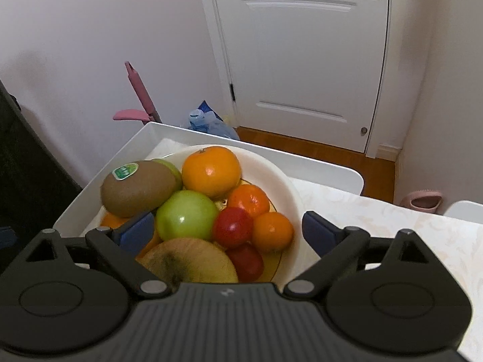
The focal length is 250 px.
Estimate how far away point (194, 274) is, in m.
0.145
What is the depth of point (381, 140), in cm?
109.7
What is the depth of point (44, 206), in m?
0.477
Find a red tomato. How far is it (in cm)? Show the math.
Location: (233, 225)
Edges: (213, 225), (252, 230)
Span in pixels = √((252 − 213)² + (230 − 225)²) = 39 px
True span ≈ 3.1 cm
Depth = focal length × true span / span in pixels = 250 × 3.1 / 39 = 19.9 cm
